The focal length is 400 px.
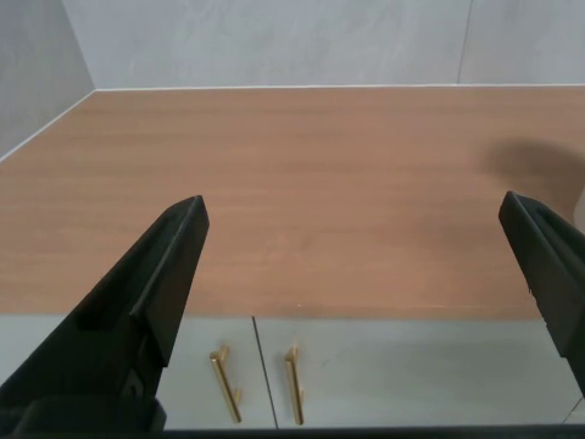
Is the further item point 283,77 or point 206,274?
point 283,77

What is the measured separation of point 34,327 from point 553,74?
97.7 cm

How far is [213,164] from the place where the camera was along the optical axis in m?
0.60

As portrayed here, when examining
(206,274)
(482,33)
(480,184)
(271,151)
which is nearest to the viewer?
(206,274)

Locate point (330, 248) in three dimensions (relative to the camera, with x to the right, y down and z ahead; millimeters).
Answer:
(43, 32, 434)

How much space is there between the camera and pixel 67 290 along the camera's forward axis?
413mm

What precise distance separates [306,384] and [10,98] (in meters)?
0.66

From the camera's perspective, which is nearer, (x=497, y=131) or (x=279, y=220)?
(x=279, y=220)

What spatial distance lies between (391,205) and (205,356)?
0.924ft

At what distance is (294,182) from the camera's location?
1.794ft

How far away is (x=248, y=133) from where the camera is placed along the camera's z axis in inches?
26.81

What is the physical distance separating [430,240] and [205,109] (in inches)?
20.68

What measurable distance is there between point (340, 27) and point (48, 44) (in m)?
0.54

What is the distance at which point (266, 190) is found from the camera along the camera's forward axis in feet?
1.75

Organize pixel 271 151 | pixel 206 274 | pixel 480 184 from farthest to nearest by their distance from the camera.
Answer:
1. pixel 271 151
2. pixel 480 184
3. pixel 206 274

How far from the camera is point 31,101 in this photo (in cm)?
72.3

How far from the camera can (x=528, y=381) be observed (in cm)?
45.1

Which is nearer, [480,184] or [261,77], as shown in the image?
[480,184]

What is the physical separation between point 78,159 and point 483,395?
674 mm

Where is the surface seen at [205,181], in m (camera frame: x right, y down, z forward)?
(-0.120, -0.053, 0.563)

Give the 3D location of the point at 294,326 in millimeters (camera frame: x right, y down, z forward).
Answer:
(2, 106, 393)

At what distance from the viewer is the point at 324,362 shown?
44.0 cm

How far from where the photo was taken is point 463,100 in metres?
0.76
